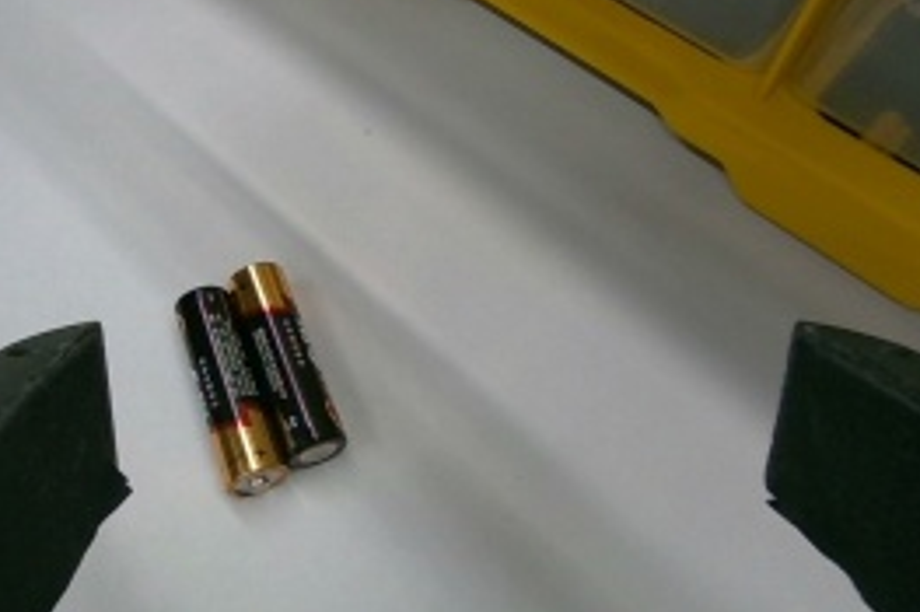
Measure the width of the battery near (x=243, y=431) from the image. I need it in centimetres. Just the number. -> 1.2
What would a ruler say the battery near (x=243, y=431) is, lengthwise (centimetres)? Just the number. -> 5.0
Find the depth of the battery near (x=243, y=431). I need it in centimetres. Just the number. -> 16.2
